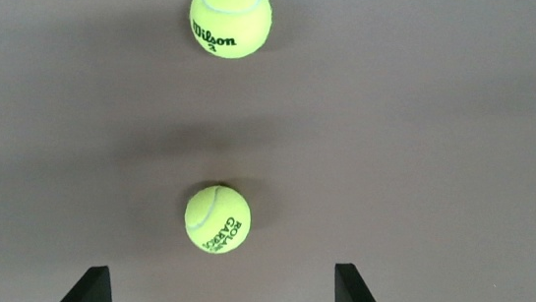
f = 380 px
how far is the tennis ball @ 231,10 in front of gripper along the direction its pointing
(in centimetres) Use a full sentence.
Along the tool axis, the tennis ball @ 231,10 sits beyond the tool tip by 14.3 centimetres.
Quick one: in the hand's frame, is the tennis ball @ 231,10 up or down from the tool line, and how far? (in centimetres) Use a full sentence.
For the arm to point straight at the tennis ball @ 231,10, its up/down shift in the gripper's own frame is 13.7 centimetres up.
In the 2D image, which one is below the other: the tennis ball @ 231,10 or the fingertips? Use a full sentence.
In the 2D image, the fingertips are below the tennis ball @ 231,10.
